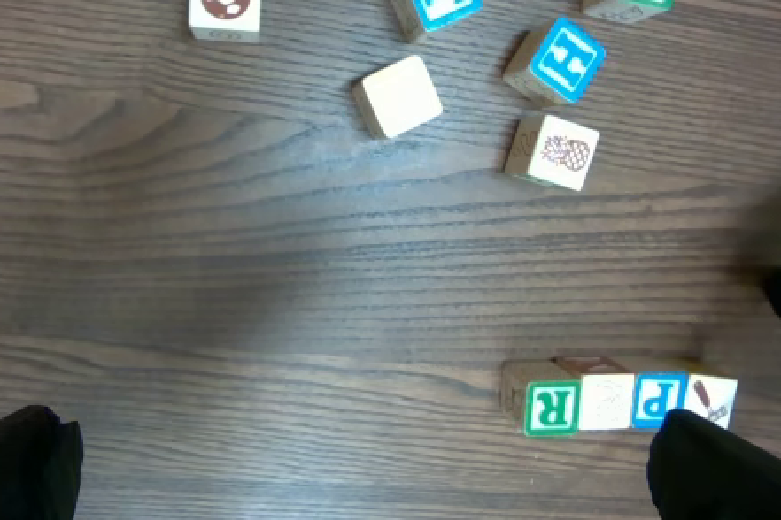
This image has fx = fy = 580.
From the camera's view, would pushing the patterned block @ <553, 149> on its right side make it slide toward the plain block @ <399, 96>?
Yes
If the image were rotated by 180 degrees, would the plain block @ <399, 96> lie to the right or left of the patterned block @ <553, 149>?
Right
